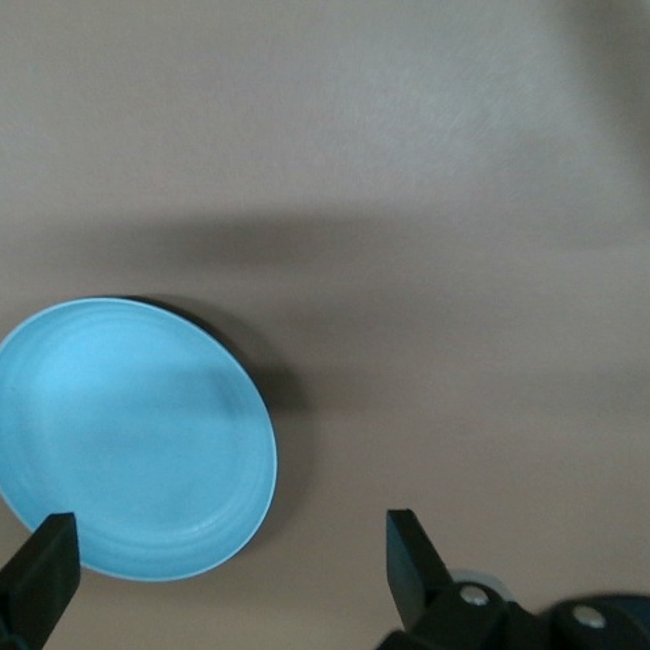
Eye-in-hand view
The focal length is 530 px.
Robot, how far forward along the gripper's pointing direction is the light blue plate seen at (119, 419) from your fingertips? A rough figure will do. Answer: 7 in
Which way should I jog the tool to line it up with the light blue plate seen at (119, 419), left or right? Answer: left
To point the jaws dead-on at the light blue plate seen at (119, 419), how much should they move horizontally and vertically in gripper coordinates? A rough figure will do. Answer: left by 3 in, then down by 1 in
